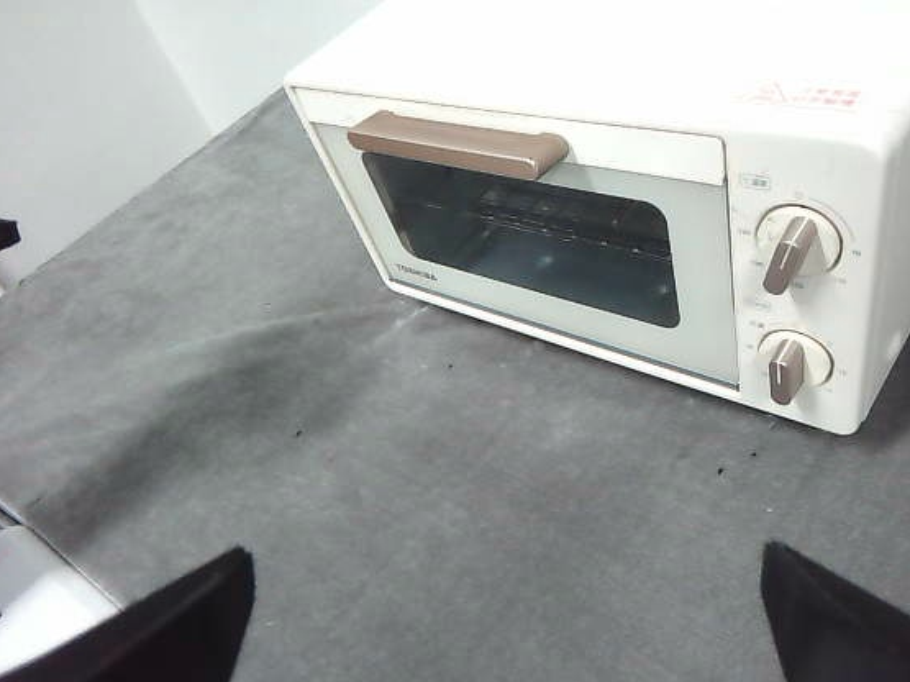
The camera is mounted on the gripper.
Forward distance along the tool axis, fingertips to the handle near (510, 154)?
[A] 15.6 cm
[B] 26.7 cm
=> [B] 26.7 cm
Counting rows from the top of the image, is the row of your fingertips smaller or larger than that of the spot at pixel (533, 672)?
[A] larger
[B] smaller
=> [B] smaller
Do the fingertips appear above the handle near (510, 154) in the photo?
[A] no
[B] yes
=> [A] no
